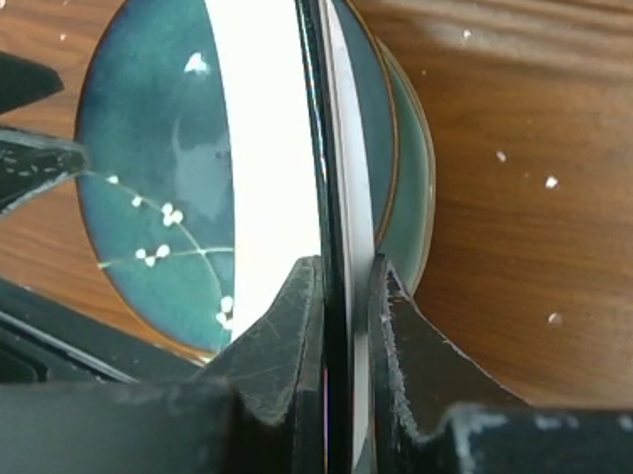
I need to know: is the spot at pixel x=36, y=343 nearer the camera than the spot at pixel x=211, y=98 is? Return a boolean.
Answer: false
I need to know: is the spot at pixel x=277, y=48 nearer the camera than the spot at pixel x=448, y=279 is? Return a boolean.
Answer: true
Tell me the distance between the camera and the spot at pixel x=610, y=113. Answer in cm. Number only.
Answer: 29.1
How far away does the spot at pixel x=557, y=353 sit from the point where this was shot (cm)? Number only.
Answer: 30.8
